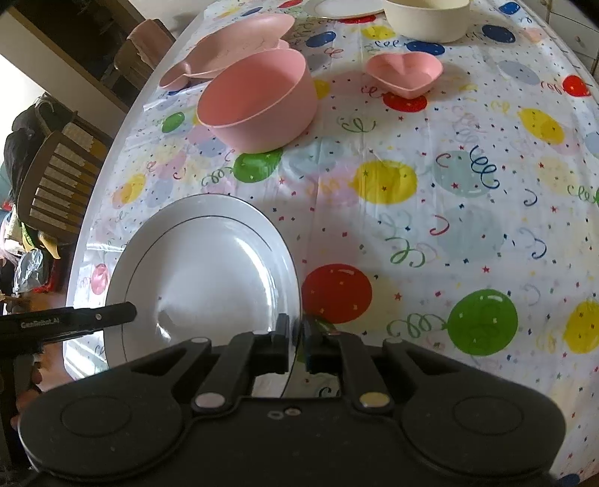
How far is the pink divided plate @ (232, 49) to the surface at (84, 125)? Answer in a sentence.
Taking depth into account, the pink divided plate @ (232, 49) and the surface at (84, 125) are 176.4cm apart.

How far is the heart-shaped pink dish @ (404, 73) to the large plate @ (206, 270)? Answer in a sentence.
Taking depth into account, the heart-shaped pink dish @ (404, 73) and the large plate @ (206, 270) are 26.2cm apart.

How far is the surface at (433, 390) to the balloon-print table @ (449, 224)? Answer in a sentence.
Taking depth into account, the surface at (433, 390) and the balloon-print table @ (449, 224) are 14.9cm apart.

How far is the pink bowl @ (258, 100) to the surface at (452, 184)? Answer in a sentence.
Taking depth into account, the pink bowl @ (258, 100) and the surface at (452, 184) are 21.0cm apart.

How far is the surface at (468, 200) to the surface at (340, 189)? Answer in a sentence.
Taking depth into account, the surface at (468, 200) and the surface at (340, 189) are 10.0cm apart.

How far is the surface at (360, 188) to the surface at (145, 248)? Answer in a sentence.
Taking depth into account, the surface at (360, 188) and the surface at (145, 248) are 17.7cm apart.

